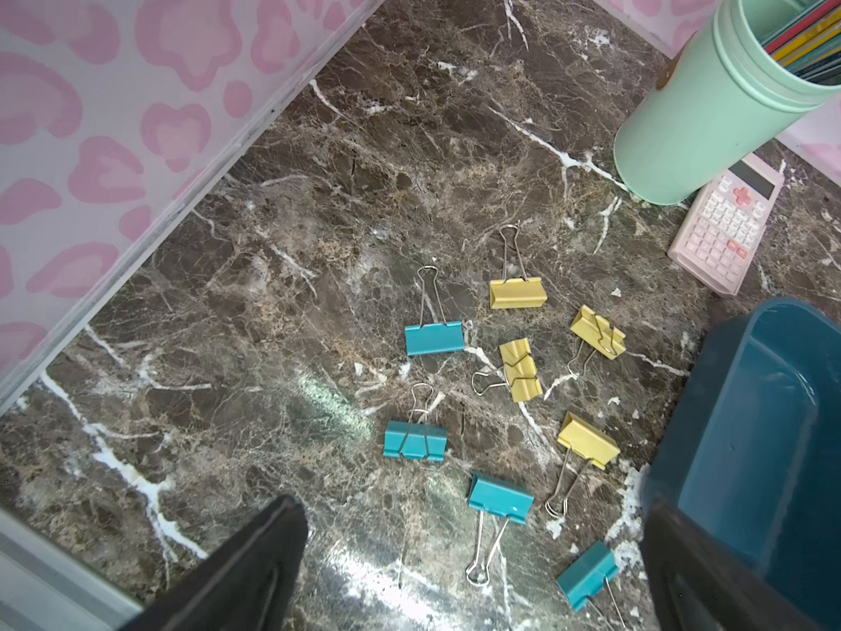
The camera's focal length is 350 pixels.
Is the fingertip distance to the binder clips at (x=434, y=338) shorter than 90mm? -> No
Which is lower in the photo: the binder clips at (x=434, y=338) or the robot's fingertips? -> The robot's fingertips
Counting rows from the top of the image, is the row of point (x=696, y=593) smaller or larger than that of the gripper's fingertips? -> Larger
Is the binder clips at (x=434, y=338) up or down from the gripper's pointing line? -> Down
